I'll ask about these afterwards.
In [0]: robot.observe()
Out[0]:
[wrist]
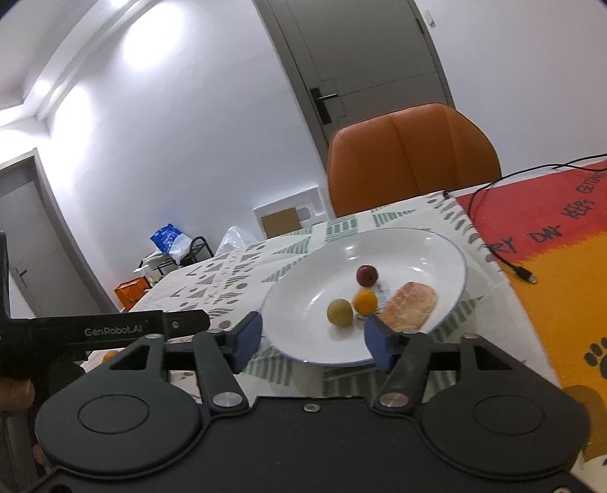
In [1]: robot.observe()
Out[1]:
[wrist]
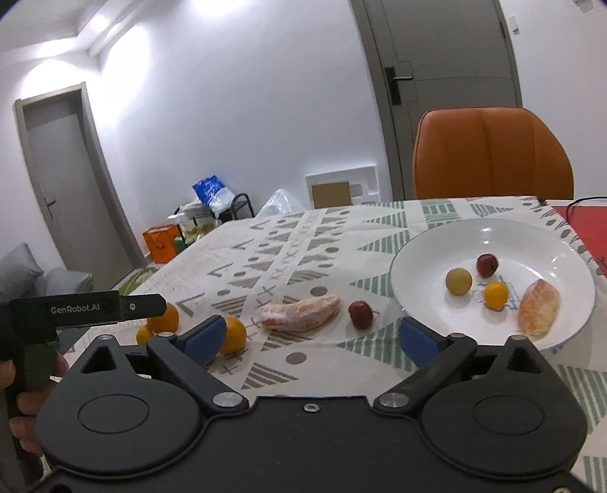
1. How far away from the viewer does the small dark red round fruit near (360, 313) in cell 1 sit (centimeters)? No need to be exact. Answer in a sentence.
The small dark red round fruit near (360, 313) in cell 1 sits about 25 centimetres away.
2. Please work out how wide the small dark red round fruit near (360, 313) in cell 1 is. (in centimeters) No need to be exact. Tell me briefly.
Around 2 centimetres, I'd say.
